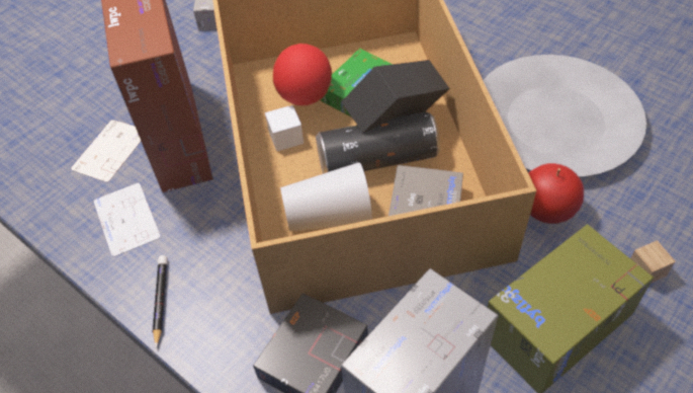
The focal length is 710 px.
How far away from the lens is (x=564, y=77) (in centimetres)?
88.1

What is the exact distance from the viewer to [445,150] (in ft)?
2.711

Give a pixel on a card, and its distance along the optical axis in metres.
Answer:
(108,151), 0.854 metres

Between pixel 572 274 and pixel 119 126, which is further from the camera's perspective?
pixel 119 126

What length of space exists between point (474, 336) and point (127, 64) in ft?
1.318

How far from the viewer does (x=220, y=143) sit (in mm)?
854

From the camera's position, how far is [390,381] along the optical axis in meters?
0.493

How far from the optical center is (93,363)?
62.36 inches

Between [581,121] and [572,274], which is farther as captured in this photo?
[581,121]

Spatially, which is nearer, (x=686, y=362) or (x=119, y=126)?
(x=686, y=362)

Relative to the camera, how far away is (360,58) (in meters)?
0.889

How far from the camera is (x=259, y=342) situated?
0.693 m

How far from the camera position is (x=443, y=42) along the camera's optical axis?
2.714 ft

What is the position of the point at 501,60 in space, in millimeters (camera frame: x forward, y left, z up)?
(919, -202, 177)

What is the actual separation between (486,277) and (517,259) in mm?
38

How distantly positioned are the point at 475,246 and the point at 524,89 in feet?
0.903

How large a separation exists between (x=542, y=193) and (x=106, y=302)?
1.510 ft

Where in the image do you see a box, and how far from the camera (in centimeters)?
(566, 307), 62.3 centimeters

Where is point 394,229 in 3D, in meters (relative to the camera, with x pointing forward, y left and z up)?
(0.639, -0.043, -0.030)
